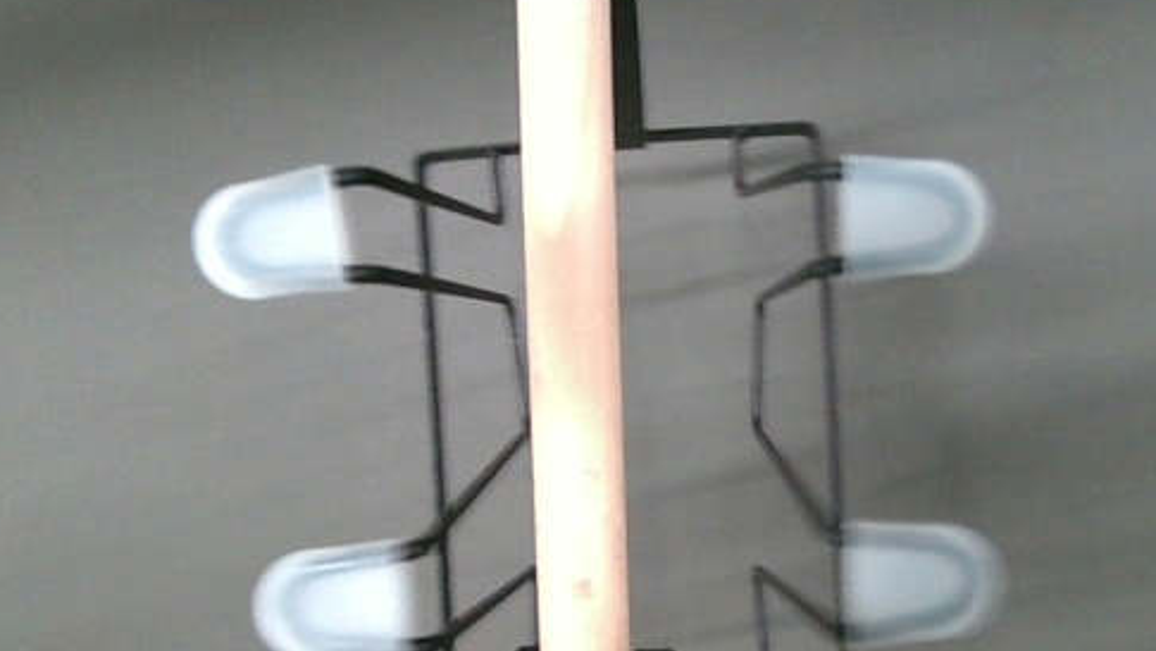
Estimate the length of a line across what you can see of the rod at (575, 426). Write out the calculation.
Physical size ≈ 1.4 cm
Opposite edges: (532, 428), (621, 425)
Size in the image = sqrt((621 - 532)^2 + (428 - 425)^2) = 89 px
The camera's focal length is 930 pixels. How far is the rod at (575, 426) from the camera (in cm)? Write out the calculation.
Depth = focal length * physical size / size in the image = 930 * 1.4 / 89 = 14.6 cm
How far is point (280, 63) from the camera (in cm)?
39.6
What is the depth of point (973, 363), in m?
0.400
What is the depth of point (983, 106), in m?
0.379
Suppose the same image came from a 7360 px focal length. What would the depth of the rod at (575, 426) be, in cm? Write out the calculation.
Depth = focal length * physical size / size in the image = 7360 * 1.4 / 89 = 115.8 cm
